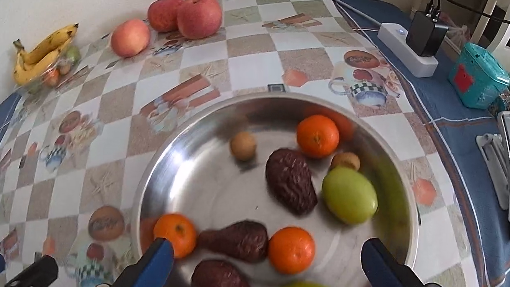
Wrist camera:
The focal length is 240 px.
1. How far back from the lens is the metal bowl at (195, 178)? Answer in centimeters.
22 centimeters.
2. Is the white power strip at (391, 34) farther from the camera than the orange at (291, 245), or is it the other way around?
The white power strip.
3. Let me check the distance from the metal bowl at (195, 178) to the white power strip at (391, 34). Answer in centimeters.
37 centimeters.
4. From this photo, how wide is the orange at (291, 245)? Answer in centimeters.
4 centimeters.
